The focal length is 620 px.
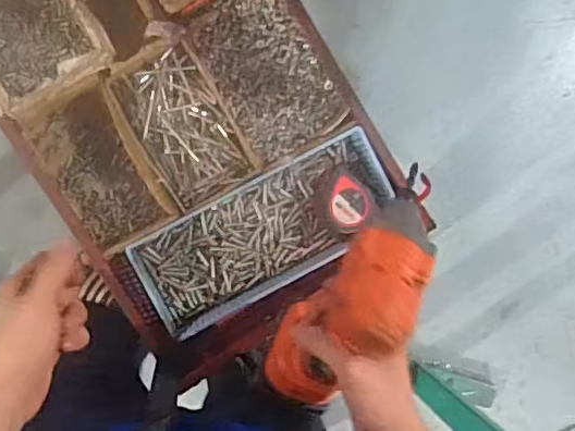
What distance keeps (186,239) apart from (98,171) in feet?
0.430

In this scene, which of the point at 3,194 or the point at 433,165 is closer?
the point at 3,194

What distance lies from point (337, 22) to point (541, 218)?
69.3 centimetres

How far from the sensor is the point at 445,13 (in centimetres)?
146.5

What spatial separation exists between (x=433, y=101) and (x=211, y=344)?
0.965 m

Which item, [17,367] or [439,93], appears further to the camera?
[439,93]

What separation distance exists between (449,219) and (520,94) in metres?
0.343

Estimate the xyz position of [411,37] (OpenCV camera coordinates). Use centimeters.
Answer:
(29.1, -42.0, 148.8)

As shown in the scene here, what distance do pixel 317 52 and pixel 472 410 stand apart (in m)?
0.788

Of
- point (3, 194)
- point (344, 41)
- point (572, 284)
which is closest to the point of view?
point (3, 194)

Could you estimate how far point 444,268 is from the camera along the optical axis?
1.508 metres

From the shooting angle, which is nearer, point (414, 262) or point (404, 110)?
point (414, 262)

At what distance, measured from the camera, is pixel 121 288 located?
26.43 inches

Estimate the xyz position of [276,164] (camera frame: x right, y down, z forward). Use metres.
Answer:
(-0.014, -0.059, 0.727)

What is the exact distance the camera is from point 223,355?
736mm

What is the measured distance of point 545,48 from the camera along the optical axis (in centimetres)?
151.2

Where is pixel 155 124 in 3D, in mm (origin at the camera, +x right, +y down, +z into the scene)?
(-147, -101, 685)

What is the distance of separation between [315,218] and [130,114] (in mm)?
247

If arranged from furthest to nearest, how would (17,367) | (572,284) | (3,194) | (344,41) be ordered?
(572,284)
(344,41)
(3,194)
(17,367)

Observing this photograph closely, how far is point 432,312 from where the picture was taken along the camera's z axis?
4.909 feet

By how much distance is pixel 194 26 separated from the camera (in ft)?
2.238

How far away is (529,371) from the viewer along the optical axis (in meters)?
1.545

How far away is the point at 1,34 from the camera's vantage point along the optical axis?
672 mm
